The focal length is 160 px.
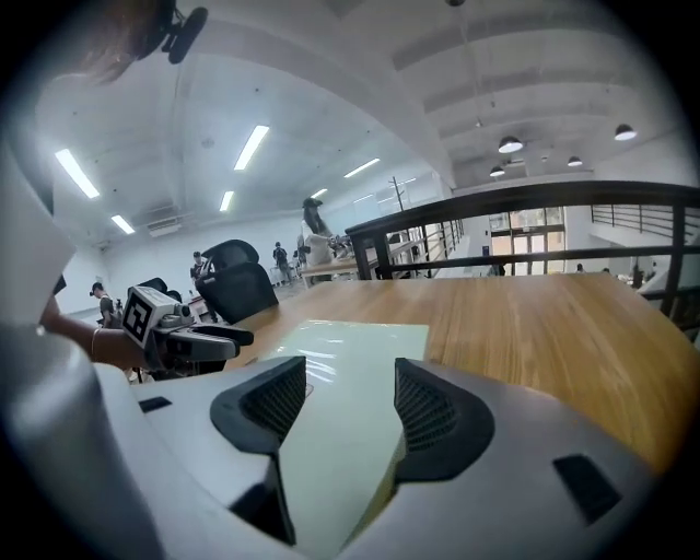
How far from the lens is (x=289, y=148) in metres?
3.45

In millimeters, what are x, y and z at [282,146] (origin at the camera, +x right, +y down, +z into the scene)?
(-1624, -3252, 3273)

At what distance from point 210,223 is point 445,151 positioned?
8373 mm

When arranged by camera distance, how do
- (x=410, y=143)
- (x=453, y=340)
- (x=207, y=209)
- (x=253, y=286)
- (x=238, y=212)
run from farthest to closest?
1. (x=238, y=212)
2. (x=207, y=209)
3. (x=410, y=143)
4. (x=253, y=286)
5. (x=453, y=340)

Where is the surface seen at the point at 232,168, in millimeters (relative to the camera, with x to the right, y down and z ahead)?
(-2959, -2776, 3237)

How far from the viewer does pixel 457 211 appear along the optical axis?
0.52 m

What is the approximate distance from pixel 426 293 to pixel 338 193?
655.4cm

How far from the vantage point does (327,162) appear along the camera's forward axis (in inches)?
184.69

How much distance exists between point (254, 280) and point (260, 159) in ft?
14.80

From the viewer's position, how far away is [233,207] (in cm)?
485.4

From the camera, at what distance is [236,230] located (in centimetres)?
504.0

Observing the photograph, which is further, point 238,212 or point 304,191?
point 304,191

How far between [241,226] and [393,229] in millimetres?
6183

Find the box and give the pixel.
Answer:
[351,361]

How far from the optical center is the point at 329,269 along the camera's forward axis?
1.62 metres

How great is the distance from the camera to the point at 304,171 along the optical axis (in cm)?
479.8

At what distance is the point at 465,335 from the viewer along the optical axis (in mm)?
263

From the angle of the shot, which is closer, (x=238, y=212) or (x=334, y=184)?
(x=238, y=212)
